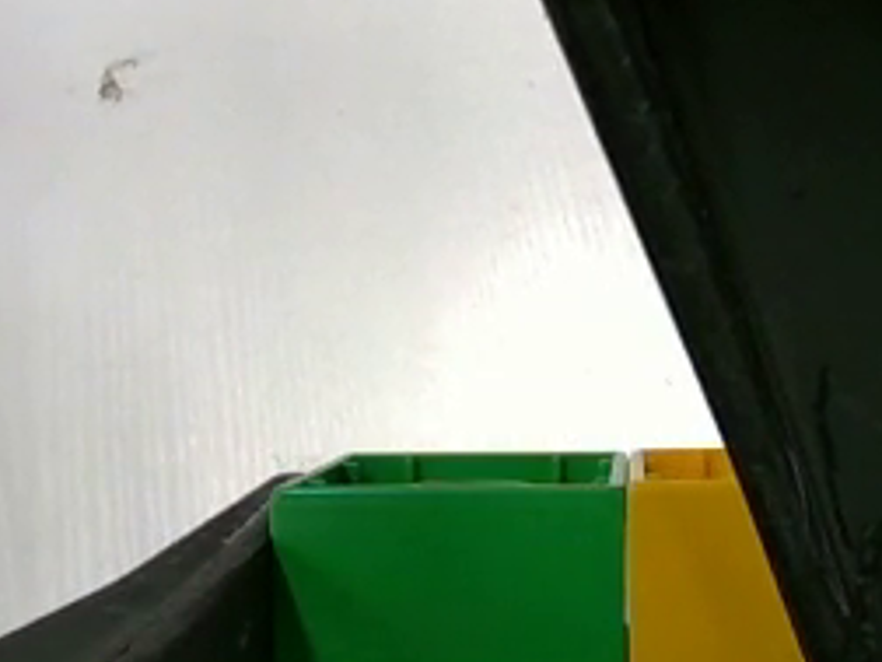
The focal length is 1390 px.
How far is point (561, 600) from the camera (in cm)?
12.2
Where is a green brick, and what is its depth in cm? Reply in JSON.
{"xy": [439, 576], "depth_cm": 12.2}
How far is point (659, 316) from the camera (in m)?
0.424
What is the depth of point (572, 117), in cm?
45.0
